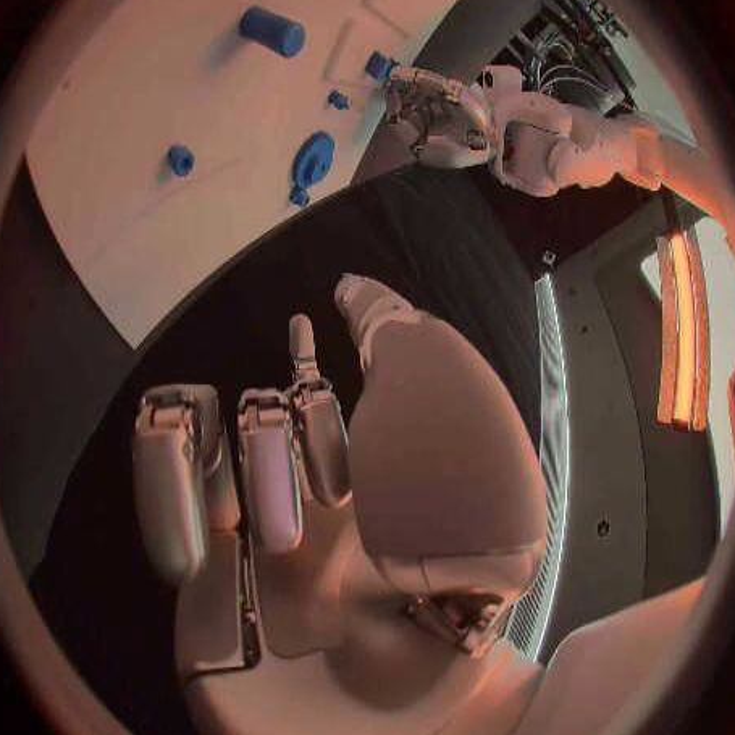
The surface at 527,306 — depth? Roughly is fine.
=> About 1.9 m.
Let me know the depth of the surface at 524,320. Roughly is fine.
=> About 1.7 m.
What depth does the camera see the surface at 470,207 at? Roughly is fine.
=> About 1.6 m.
